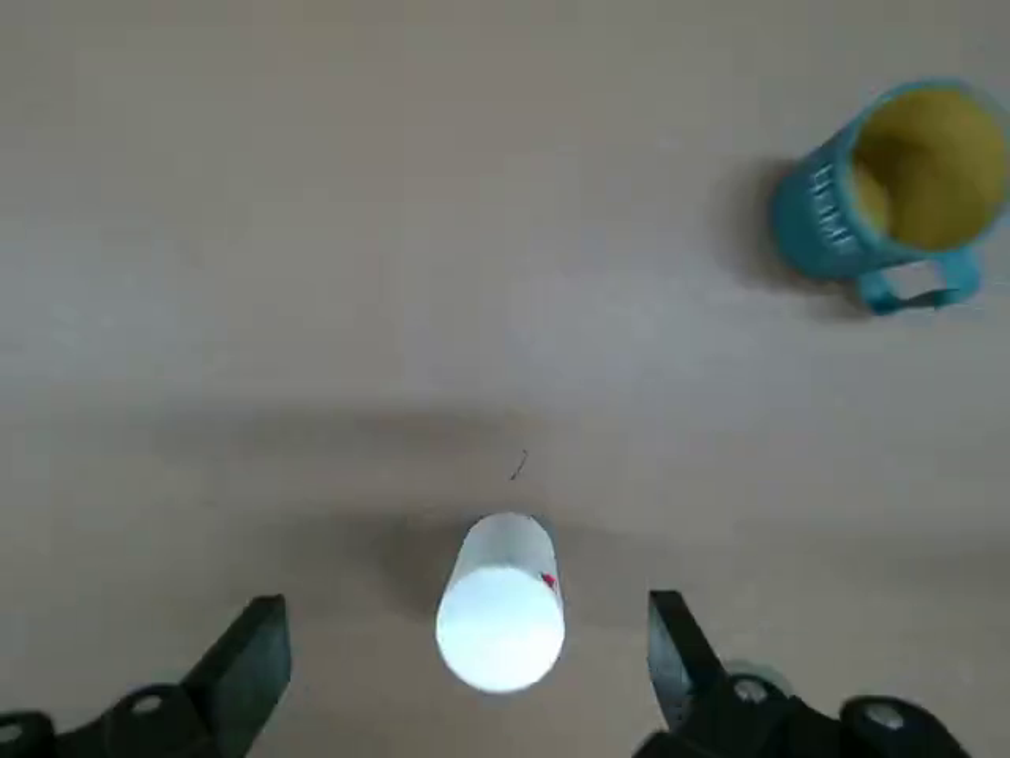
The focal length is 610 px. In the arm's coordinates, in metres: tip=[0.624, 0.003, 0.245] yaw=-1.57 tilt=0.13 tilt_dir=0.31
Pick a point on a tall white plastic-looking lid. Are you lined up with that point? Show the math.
Tall white plastic-looking lid: at (501, 629)
Where the gripper would land: (509, 471)
Offset right in the picture ≈ 0.000 m
Offset up in the picture ≈ -0.056 m
Picture right, in the arm's axes = (cos(yaw), sin(yaw)) = (cos(-1.57), sin(-1.57)) = (0.001, -1.000)
Picture up, in the arm's axes = (-sin(yaw), cos(yaw)) = (1.000, 0.001)
Move = offset right * picture right + offset up * picture up = 0.000 * (0.001, -1.000) + (-0.056) * (1.000, 0.001) = (-0.056, 0.000) m
Goal = tip + move = (0.624, 0.003) + (-0.056, 0.000) = (0.568, 0.003) m
Distance to move = sqrt((-0.056)^2 + 0.000^2) = 0.056 m
Lined up (within 0.02 m)? 0.056 >= 0.02, so no
